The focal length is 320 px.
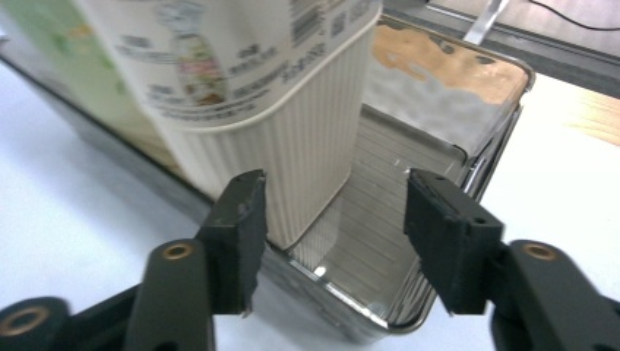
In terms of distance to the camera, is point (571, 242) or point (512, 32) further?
point (512, 32)

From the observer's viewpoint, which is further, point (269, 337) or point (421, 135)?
point (421, 135)

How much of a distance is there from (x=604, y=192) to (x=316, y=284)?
0.215 meters

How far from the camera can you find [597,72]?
3.851 feet

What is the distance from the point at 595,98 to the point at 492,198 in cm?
17.1

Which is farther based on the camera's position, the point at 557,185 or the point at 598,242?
the point at 557,185

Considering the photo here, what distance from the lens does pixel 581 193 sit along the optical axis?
20.6cm

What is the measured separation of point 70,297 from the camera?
0.585 ft

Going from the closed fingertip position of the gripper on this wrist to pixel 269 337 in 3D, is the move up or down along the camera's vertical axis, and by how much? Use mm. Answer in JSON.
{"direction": "down", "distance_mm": 78}

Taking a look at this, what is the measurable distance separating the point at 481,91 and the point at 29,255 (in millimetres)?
290

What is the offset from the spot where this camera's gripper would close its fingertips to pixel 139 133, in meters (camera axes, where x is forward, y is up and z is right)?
(0.031, 0.025, -0.086)

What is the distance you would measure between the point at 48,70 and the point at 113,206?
87mm

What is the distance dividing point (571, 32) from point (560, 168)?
1.528 meters

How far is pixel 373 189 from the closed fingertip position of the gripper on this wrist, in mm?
105

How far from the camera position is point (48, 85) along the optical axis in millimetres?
159

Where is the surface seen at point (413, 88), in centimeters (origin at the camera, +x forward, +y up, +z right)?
(21.5, 5.9, 7.0)

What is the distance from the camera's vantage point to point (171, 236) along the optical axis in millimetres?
196

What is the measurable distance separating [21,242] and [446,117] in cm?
28.5

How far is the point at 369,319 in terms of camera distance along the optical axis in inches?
3.99

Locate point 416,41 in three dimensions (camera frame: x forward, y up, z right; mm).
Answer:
(189, 80, 64)

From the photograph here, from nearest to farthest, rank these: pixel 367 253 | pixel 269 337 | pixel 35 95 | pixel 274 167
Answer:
pixel 274 167 < pixel 269 337 < pixel 367 253 < pixel 35 95

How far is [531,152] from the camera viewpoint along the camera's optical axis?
8.84 inches

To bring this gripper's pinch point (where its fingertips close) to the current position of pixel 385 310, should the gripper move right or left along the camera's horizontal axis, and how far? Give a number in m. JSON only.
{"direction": "right", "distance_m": 0.032}

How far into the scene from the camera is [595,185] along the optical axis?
21.0cm

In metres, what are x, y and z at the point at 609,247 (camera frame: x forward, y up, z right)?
(0.187, -0.043, 0.178)

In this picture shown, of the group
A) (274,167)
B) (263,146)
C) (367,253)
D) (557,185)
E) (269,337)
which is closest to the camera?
(263,146)

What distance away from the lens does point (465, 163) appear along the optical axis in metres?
0.219
